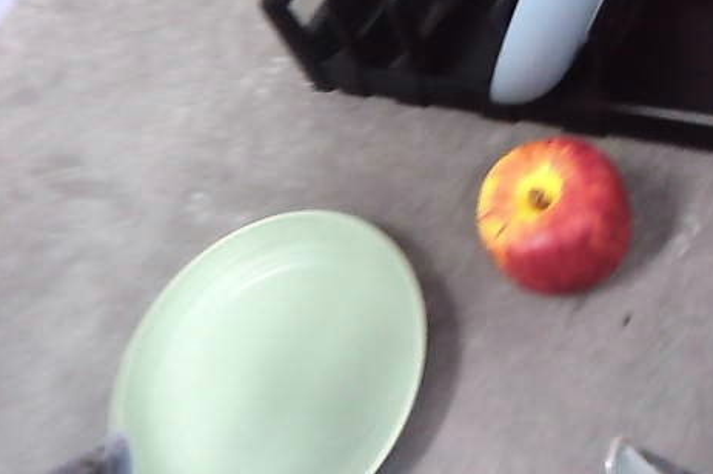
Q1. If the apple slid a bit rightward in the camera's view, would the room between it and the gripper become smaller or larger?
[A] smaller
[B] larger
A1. B

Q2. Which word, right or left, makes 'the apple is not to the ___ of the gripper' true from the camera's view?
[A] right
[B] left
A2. B

